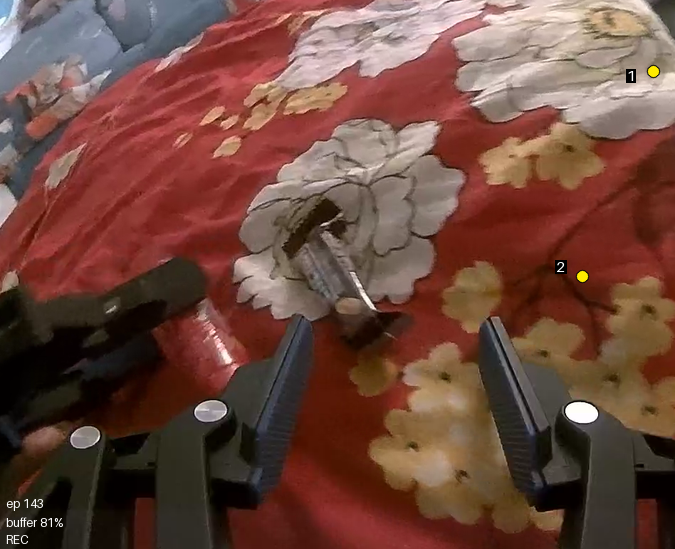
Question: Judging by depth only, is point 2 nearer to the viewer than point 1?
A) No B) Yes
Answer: B

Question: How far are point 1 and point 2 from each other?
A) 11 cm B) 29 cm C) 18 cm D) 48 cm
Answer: A

